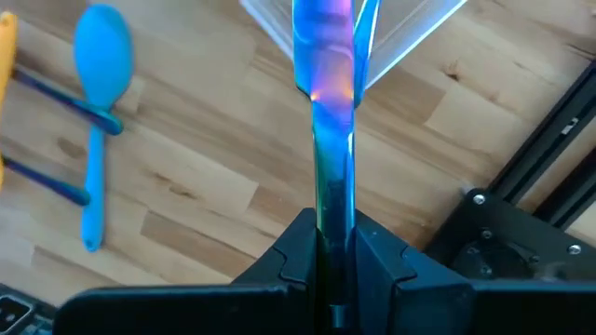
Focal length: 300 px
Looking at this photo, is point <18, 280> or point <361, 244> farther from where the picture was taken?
Point <18, 280>
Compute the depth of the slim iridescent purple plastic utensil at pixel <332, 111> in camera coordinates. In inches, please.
3.4 inches
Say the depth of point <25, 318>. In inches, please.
15.5 inches
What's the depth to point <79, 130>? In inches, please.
12.6 inches
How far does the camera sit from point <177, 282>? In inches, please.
14.9 inches
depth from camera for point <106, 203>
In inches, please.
13.7 inches
